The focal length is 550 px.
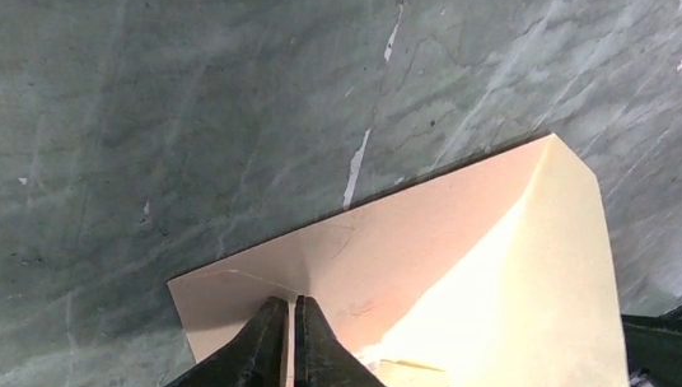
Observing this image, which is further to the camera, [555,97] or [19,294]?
[555,97]

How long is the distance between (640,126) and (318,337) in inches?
5.66

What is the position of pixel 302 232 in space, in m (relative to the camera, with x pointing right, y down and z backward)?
(-0.010, 0.010, -0.133)

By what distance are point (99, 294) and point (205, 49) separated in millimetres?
58

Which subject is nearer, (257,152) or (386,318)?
(257,152)

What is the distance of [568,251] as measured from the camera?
173mm

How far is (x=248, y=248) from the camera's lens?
0.128m

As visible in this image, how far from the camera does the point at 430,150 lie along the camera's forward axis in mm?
140

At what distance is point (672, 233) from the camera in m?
0.293

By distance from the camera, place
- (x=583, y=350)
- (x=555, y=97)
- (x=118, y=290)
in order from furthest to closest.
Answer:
(x=583, y=350) > (x=555, y=97) > (x=118, y=290)

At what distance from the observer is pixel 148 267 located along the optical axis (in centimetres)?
11.6

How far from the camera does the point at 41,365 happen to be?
0.117 m

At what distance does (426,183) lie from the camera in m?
0.147

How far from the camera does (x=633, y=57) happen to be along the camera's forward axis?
161 mm

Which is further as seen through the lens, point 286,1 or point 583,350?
point 583,350

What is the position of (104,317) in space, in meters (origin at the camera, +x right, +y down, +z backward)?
(-0.053, 0.028, -0.118)

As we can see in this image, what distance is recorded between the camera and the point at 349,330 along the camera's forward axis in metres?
0.176

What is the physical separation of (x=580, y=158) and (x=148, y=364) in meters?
0.147

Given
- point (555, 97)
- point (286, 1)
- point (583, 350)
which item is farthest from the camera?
point (583, 350)

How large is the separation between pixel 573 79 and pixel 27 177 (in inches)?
5.25

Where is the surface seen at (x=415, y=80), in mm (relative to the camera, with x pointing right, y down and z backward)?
(16, -24, -122)

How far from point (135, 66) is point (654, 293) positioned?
375mm

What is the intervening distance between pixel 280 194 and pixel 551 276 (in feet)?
0.332
